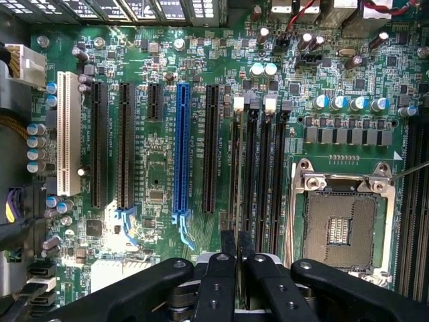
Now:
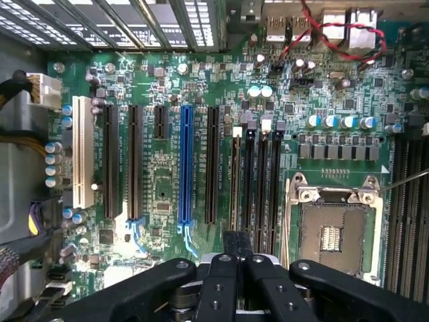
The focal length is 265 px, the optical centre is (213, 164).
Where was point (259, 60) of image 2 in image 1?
[262, 33]
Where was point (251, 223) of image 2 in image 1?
[253, 213]
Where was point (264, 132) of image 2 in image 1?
[268, 113]
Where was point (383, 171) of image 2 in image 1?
[395, 157]
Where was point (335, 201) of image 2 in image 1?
[344, 190]
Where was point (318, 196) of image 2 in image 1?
[326, 184]
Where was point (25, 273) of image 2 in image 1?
[3, 267]
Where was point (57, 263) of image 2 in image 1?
[39, 256]
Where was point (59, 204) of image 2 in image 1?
[42, 191]
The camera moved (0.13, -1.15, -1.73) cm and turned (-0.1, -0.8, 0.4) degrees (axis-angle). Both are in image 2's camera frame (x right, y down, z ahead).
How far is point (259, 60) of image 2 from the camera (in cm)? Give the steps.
In image 1: (262, 33)
Lens distortion: small
Without the rotation = (262, 33) rotated by (0.1, 0.8, -0.4) degrees = (265, 32)
Disparity in y = 32 - 60 = -28 px
Pixels from centre = 32 - 164 = -132 px
Depth = (focal length · move down - pixels from centre · move ahead) / disparity = (265 · (-1.15) - (-132) · (-1.73)) / (-28) = (-304.75 - 228.36) / (-28) = -533.11 / (-28) = 19.0 cm
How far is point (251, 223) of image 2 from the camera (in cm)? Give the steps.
In image 1: (253, 213)
Lens distortion: small
Without the rotation = (253, 213) rotated by (0.1, 0.8, -0.4) degrees = (257, 212)
Disparity in y = 212 - 223 = -11 px
Pixels from centre = 212 - 164 = 48 px
Depth = (focal length · move down - pixels from centre · move ahead) / disparity = (265 · (-1.15) - 48 · (-1.73)) / (-11) = (-304.75 - (-83.04)) / (-11) = -221.71 / (-11) = 20.2 cm
